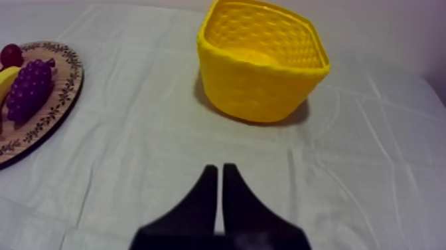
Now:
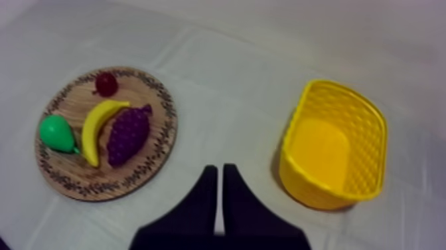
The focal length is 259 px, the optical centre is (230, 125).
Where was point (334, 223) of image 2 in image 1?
[292, 136]
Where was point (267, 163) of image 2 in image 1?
[189, 90]
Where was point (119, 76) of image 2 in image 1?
[24, 51]
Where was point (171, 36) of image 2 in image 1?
[76, 14]
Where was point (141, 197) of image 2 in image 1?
[46, 152]
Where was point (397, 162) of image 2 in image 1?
[339, 77]
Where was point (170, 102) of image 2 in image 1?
[75, 57]
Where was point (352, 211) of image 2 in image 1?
[307, 121]
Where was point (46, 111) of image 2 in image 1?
out of view
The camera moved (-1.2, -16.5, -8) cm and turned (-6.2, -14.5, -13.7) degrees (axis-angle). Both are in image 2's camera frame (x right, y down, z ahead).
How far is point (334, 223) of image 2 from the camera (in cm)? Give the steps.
In image 1: (292, 136)
Lens distortion: too large to triangulate
Depth ≈ 41.4 cm
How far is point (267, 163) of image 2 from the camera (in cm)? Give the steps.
In image 1: (189, 90)
Lens distortion: small
With the camera's turn undone = (189, 90) rotated by (6.2, 14.5, 13.7) degrees = (267, 60)
Shift in y = 60 − 163 = -103 px
Pixels from centre = 60 − 125 = -65 px
Depth = (focal length × move down − pixels from centre × move ahead) / shift = (259 × (-16.5) − (-65) × (-8)) / (-103) = (-4273.5 − 520) / (-103) = -4793.5 / (-103) = 46.5 cm
